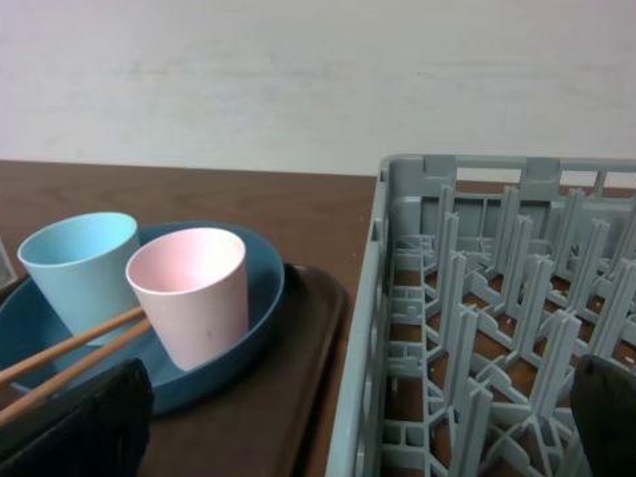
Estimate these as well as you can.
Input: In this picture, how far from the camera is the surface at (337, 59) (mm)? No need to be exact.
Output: Its depth is about 527 mm.
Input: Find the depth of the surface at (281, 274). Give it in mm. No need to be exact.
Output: Depth: 340 mm.
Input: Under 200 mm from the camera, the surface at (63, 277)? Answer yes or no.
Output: no
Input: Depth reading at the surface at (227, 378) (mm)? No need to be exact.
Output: It's roughly 292 mm from the lens.
